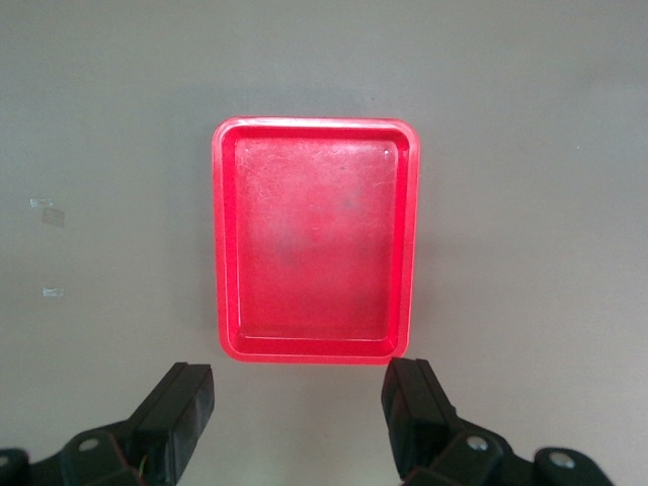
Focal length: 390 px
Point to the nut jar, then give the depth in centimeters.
I can't tell, because I don't see any nut jar.

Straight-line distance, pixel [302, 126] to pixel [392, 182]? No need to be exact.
The distance is about 14 centimetres.

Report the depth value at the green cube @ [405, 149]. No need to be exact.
I can't tell, because I don't see any green cube.

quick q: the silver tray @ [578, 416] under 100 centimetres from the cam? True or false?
There isn't a silver tray in this view.

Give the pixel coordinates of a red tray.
[219, 243]

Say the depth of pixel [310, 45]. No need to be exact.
Estimated at 50 centimetres.

